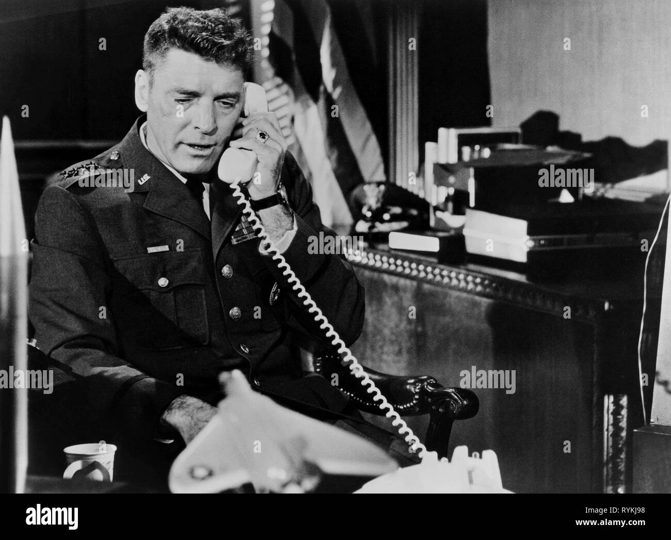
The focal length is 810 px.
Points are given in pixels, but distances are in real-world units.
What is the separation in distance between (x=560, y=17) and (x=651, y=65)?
0.33m

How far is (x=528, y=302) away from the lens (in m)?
2.63

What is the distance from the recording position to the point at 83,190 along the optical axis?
2.45 meters

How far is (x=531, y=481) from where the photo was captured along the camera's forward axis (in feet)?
8.75

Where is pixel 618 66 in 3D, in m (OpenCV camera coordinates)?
(0.91, -0.66, 2.63)

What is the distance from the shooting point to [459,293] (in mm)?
2664

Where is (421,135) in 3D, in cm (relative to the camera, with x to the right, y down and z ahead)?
(28, -44, 266)

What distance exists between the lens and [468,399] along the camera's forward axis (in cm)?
247

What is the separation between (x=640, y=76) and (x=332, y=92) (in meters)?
1.00

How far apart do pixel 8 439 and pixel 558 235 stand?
6.24 ft

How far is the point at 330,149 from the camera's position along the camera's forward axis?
104 inches

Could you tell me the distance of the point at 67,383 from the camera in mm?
2459

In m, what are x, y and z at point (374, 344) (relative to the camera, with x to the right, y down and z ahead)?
(0.13, 0.24, 2.67)

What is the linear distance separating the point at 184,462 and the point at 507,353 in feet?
3.55

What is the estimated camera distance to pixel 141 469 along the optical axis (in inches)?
99.3

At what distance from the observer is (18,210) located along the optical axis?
259cm

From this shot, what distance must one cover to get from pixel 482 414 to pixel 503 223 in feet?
2.06

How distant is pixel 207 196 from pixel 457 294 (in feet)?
2.84
